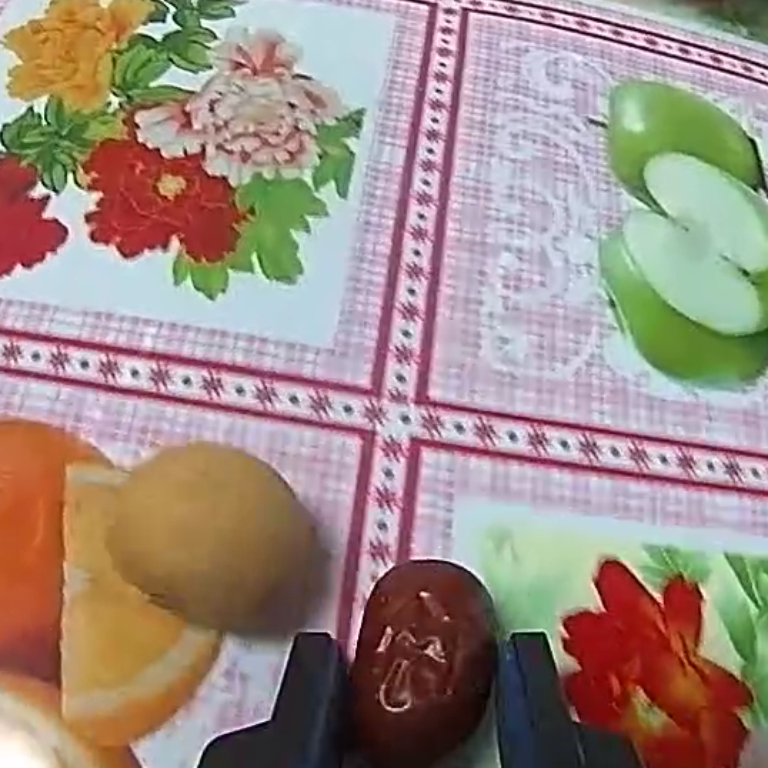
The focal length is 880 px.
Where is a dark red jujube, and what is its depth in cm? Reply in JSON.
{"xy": [423, 677], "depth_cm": 11.5}
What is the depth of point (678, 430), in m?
0.158
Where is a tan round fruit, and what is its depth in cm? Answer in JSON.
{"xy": [213, 530], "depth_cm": 11.4}
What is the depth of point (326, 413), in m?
0.148
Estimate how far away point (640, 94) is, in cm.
20.0
